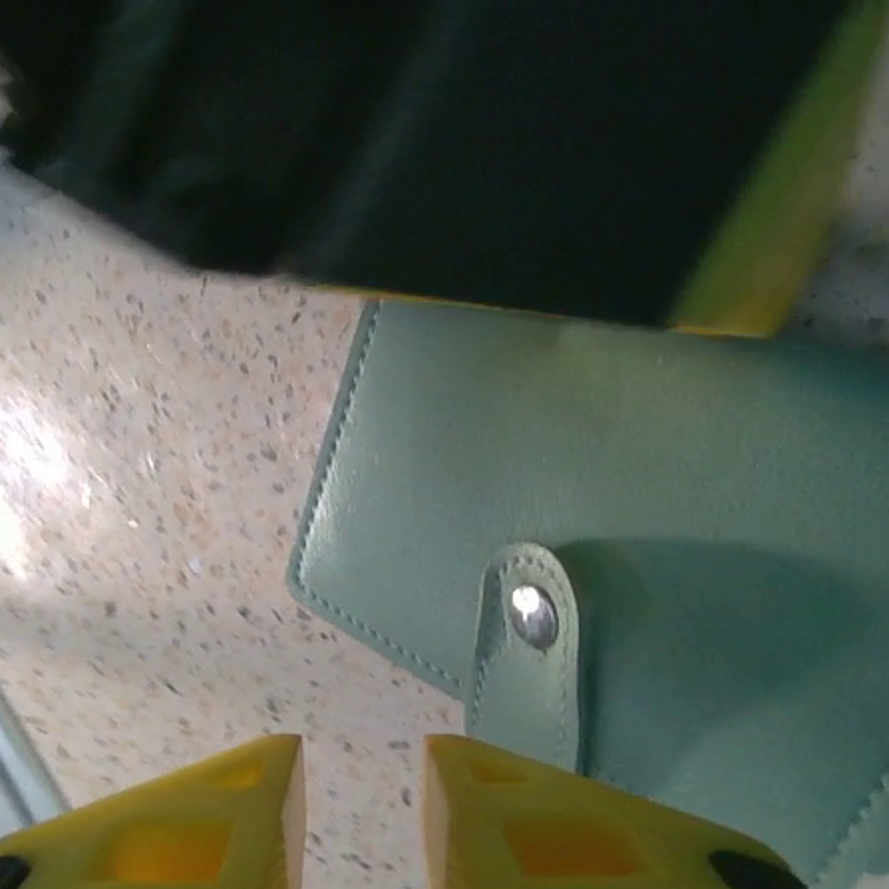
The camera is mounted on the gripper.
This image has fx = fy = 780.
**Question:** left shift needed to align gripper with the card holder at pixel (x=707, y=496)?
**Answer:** No.

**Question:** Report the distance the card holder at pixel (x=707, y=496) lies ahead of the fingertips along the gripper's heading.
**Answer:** 4.1 centimetres.

